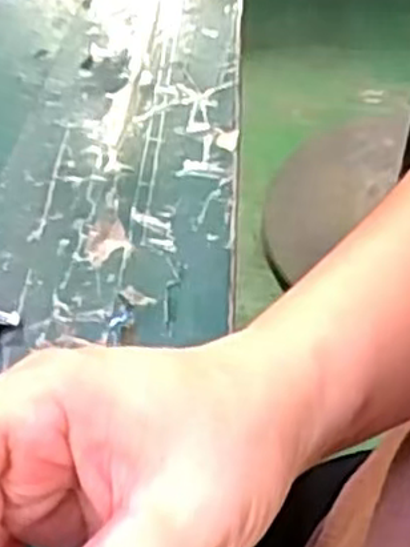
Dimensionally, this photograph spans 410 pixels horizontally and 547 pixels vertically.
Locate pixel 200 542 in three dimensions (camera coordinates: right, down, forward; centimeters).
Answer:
(-0.1, 6.4, 20.6)

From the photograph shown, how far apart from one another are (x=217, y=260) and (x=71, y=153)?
8.0cm

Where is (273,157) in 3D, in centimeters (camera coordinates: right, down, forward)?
(9.6, -16.0, 126.9)

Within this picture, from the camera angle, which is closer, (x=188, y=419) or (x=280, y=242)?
(x=188, y=419)

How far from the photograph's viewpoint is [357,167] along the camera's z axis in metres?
1.249

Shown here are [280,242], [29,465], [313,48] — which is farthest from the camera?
[313,48]

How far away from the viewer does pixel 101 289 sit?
1.066ft

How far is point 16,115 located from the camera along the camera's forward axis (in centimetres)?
37.9

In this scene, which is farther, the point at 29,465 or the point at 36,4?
the point at 36,4

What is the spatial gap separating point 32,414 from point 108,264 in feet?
0.431

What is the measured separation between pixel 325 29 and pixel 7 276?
1245 millimetres

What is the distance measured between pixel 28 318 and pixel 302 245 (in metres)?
0.908

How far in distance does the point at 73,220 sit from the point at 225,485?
6.39 inches

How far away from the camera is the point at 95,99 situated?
0.382 metres

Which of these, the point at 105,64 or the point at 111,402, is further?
the point at 105,64

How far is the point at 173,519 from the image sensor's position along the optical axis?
8.03 inches

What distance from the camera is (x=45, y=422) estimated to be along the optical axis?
0.206m

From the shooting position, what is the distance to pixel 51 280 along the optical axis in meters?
0.330

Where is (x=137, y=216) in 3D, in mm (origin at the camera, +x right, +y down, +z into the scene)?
(-26, -21, 344)

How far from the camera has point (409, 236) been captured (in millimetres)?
280

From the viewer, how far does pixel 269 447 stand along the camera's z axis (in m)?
0.219

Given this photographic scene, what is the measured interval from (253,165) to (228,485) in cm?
106.3

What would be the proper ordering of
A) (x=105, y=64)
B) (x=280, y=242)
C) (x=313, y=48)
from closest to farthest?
(x=105, y=64) < (x=280, y=242) < (x=313, y=48)
